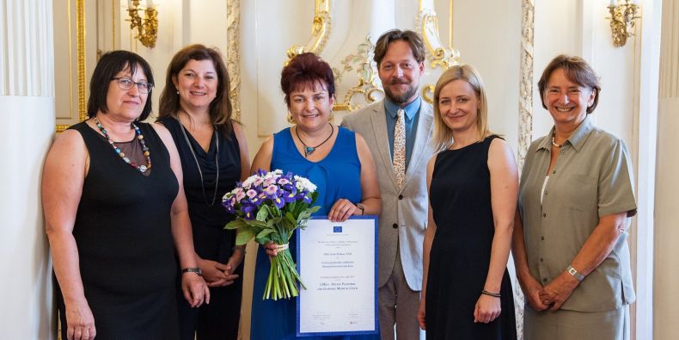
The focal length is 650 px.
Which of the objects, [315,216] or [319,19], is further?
[319,19]

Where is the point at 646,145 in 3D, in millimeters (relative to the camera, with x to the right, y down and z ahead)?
(1816, -142, 3848)

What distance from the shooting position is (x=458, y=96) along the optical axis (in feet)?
8.11

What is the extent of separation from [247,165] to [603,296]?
1.61m

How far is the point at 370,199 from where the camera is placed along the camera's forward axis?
2.83m

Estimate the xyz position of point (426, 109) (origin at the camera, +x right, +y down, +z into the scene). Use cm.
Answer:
(41, -28, 307)

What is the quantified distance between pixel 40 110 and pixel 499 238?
1.68 metres

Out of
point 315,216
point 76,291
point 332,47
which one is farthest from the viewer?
point 332,47

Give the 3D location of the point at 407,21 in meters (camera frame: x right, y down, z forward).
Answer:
(0.41, -0.88, 3.86)

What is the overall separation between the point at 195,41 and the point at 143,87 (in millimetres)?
1911

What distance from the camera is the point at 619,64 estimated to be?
386 cm

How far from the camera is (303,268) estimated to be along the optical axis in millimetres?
2570

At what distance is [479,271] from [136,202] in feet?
4.14

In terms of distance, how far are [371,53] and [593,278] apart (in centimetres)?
190

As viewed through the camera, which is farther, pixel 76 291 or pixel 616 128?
pixel 616 128

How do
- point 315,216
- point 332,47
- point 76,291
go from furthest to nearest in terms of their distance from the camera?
point 332,47 → point 315,216 → point 76,291

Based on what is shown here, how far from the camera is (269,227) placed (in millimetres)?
2461

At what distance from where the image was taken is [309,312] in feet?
8.50

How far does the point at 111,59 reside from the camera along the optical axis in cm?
234

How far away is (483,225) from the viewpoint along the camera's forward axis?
2406mm

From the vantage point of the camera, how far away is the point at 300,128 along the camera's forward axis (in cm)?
285

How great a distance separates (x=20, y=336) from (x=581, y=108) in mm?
2151

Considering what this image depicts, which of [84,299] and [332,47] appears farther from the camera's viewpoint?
[332,47]
